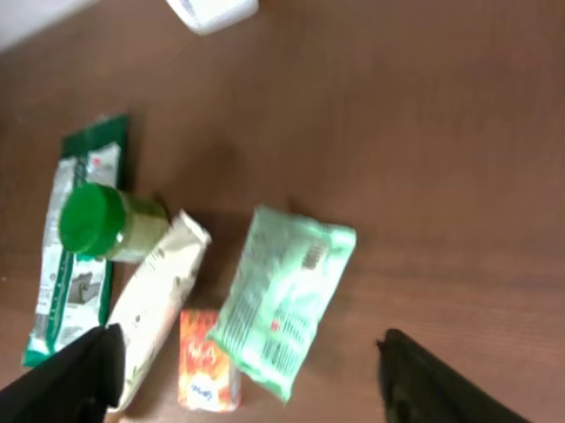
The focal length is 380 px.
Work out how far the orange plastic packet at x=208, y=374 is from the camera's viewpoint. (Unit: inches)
12.0

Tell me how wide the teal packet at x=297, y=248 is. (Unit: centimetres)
6.9

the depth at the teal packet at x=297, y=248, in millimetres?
287

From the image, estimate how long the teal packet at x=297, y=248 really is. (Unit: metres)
0.124

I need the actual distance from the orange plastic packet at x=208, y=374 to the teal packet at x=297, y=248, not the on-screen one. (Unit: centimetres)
12.4

